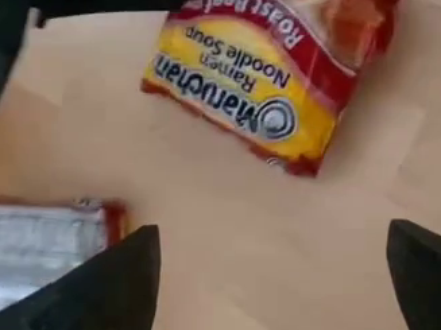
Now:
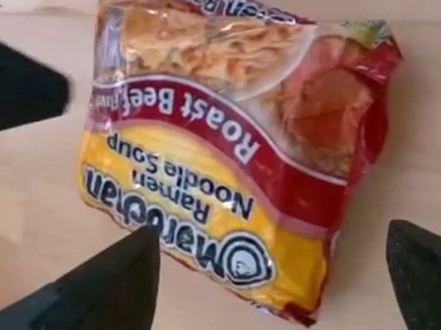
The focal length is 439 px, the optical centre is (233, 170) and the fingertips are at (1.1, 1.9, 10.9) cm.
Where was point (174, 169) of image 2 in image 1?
[235, 52]
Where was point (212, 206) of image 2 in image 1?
[258, 79]
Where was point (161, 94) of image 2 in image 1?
out of view
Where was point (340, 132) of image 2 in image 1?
[359, 39]
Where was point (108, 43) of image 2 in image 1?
out of view
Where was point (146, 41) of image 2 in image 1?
out of view
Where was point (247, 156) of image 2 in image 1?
[292, 44]
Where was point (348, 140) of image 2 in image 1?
[363, 45]
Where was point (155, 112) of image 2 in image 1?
[231, 10]
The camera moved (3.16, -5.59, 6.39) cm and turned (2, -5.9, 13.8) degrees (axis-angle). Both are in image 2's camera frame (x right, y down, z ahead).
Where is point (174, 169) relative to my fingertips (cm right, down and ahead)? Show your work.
Same point in image 1: (235, 52)
Lens distortion: small
With the camera's turn undone = (235, 52) rotated by (-2, 5.9, -13.8) degrees = (253, 65)
Shift in y = 65 − 169 = -104 px
Pixels from centre = 65 − 170 = -105 px
Depth = (focal length × move down − pixels from centre × move ahead) / shift = (439 × (-5.59) − (-105) × 6.39) / (-104) = (-2454.01 − (-670.95)) / (-104) = -1783.06 / (-104) = 17.1 cm
Right of the camera = (x − centre x) × depth / focal length = (174 − 233) × 17.1 / 439 = -2.3 cm
Down from the camera = (y − centre y) × depth / focal length = (169 − 170) × 17.1 / 439 = 0.0 cm
Offset = (right, down, depth) − fingertips = (-2.3, 0.0, 17.1) − (1.1, 1.9, 10.9) = (-3.4, -1.9, 6.2) cm
If I closed now, would that point be between the fingertips? no
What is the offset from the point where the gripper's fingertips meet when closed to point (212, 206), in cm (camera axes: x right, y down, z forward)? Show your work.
Same point in image 1: (258, 79)
Lens distortion: small
With the camera's turn undone = (258, 79) rotated by (-2, 5.9, -13.8) degrees = (282, 85)
Shift in y = 85 − 206 = -121 px
Pixels from centre = 85 − 170 = -85 px
Depth = (focal length × move down − pixels from centre × move ahead) / shift = (439 × (-5.59) − (-85) × 6.39) / (-121) = (-2454.01 − (-543.15)) / (-121) = -1910.86 / (-121) = 15.8 cm
Right of the camera = (x − centre x) × depth / focal length = (212 − 233) × 15.8 / 439 = -0.8 cm
Down from the camera = (y − centre y) × depth / focal length = (206 − 170) × 15.8 / 439 = 1.3 cm
Offset = (right, down, depth) − fingertips = (-0.8, 1.3, 15.8) − (1.1, 1.9, 10.9) = (-1.9, -0.6, 4.9) cm
If I closed now, would that point be between the fingertips? no
